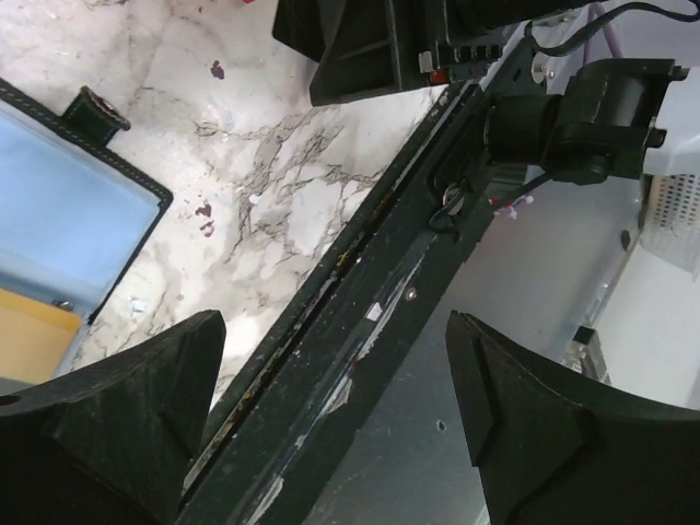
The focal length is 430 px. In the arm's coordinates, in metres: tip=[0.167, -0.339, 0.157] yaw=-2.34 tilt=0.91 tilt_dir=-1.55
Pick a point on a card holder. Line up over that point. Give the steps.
Card holder: pixel (81, 210)
Where the gripper would land: (179, 251)
Offset right in the picture: about -0.047 m
Offset up in the picture: about 0.030 m
Picture right, in the arm's axes = (cos(yaw), sin(yaw)) = (cos(-2.34), sin(-2.34)) = (-0.696, -0.718)
Picture up, in the arm's axes = (-sin(yaw), cos(yaw)) = (0.718, -0.696)
Move = offset right * picture right + offset up * picture up = -0.047 * (-0.696, -0.718) + 0.030 * (0.718, -0.696) = (0.054, 0.013) m
Target = tip + move = (0.167, -0.339) + (0.054, 0.013) = (0.221, -0.326) m
Length of the move = sqrt(0.054^2 + 0.013^2) = 0.056 m
Lined up before moving (within 0.02 m)? 0.056 >= 0.02, so no
